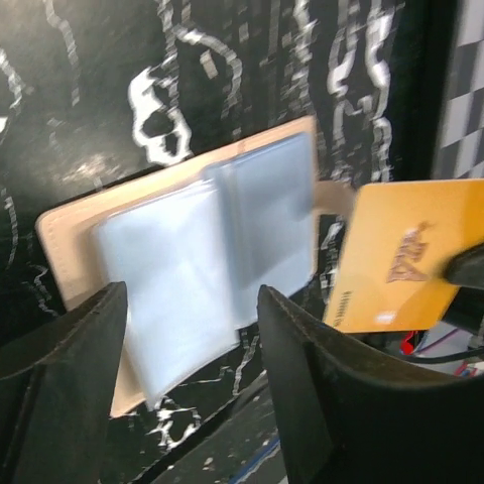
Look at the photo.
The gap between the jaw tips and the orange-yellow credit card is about 8.5 cm.
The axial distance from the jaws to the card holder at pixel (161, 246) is 2.7 cm.
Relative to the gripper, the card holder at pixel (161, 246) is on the left.
